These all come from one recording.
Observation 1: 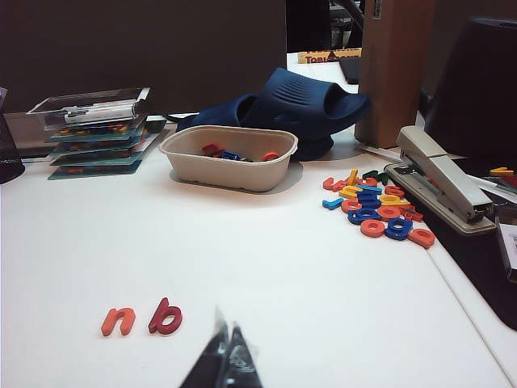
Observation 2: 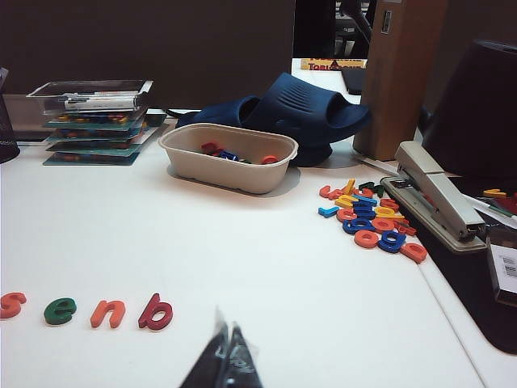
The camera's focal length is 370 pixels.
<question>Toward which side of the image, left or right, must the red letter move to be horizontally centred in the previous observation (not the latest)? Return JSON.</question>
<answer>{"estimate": "right"}</answer>
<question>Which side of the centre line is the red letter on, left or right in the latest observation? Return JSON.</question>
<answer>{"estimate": "left"}</answer>
